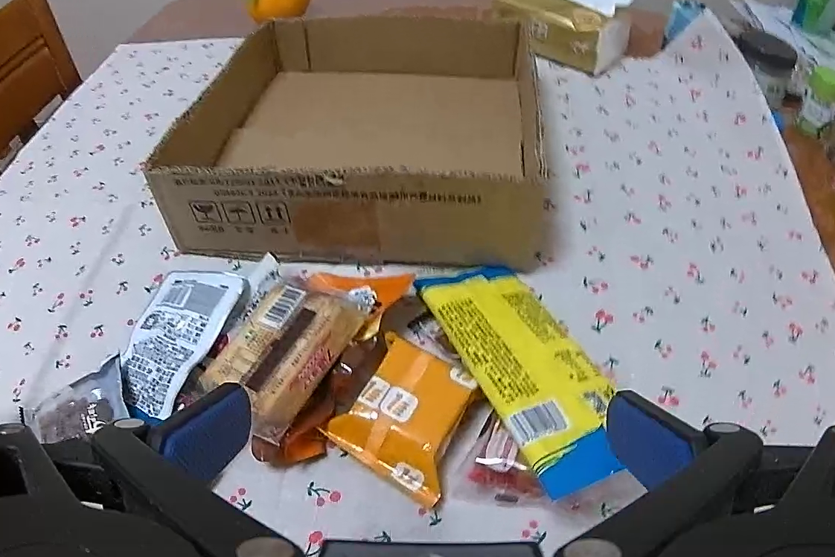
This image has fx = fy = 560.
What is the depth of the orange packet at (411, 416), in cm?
28.8
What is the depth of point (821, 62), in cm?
90.6
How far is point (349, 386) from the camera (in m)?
0.280
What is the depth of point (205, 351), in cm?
29.6
